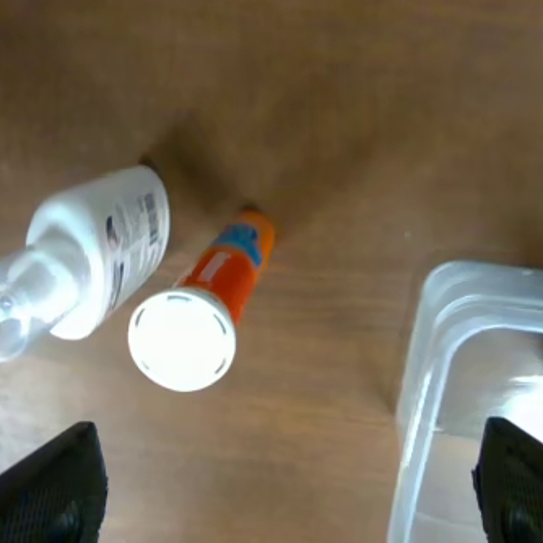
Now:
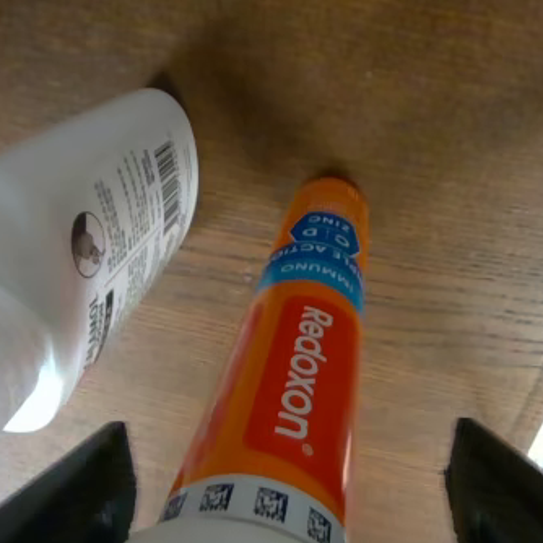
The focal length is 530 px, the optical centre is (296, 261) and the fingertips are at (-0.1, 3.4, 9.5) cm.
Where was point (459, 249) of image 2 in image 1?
[332, 253]
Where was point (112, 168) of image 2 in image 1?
[123, 199]
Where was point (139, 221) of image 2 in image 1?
[136, 231]
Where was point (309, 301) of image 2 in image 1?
[222, 250]
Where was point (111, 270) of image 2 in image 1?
[123, 251]
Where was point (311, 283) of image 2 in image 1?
[225, 247]
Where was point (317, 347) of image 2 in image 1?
[222, 260]
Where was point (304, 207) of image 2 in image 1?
[230, 223]
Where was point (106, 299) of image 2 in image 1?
[120, 266]
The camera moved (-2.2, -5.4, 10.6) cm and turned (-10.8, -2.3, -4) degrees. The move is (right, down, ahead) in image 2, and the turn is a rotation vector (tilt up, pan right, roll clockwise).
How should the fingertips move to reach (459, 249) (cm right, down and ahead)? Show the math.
Same point in image 1: (332, 253)
Lens distortion: small
With the camera's turn undone = (332, 253) rotated by (10.8, 2.3, 4) degrees = (358, 155)
Parallax in x = 358 - 459 = -101 px
Pixels from centre = 358 - 296 = 62 px
Depth = (focal length * move right - pixels from centre * move ahead) / parallax = (530 * (-2.2) - 62 * 10.6) / (-101) = (-1166 - 657.2) / (-101) = -1823.2 / (-101) = 18.1 cm
Right of the camera = (x - centre x) * depth / focal length = (459 - 296) * 18.1 / 530 = 5.6 cm
Down from the camera = (y - centre y) * depth / focal length = (249 - 261) * 18.1 / 530 = -0.4 cm
Offset = (right, down, depth) - fingertips = (5.6, -0.4, 18.1) - (-0.1, 3.4, 9.5) = (5.7, -3.8, 8.6) cm
Between the fingers? no
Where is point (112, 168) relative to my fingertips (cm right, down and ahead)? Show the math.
Same point in image 1: (123, 199)
Lens distortion: small
With the camera's turn undone = (123, 199) rotated by (10.8, 2.3, 4) degrees = (148, 84)
Parallax in y = 84 - 168 = -84 px
Pixels from centre = 84 - 261 = -177 px
Depth = (focal length * move down - pixels from centre * move ahead) / parallax = (530 * (-5.4) - (-177) * 10.6) / (-84) = (-2862 - (-1876.2)) / (-84) = -985.8 / (-84) = 11.7 cm
Right of the camera = (x - centre x) * depth / focal length = (112 - 296) * 11.7 / 530 = -4.1 cm
Down from the camera = (y - centre y) * depth / focal length = (168 - 261) * 11.7 / 530 = -2.1 cm
Offset = (right, down, depth) - fingertips = (-4.1, -2.1, 11.7) - (-0.1, 3.4, 9.5) = (-4.0, -5.5, 2.2) cm
Between the fingers? no
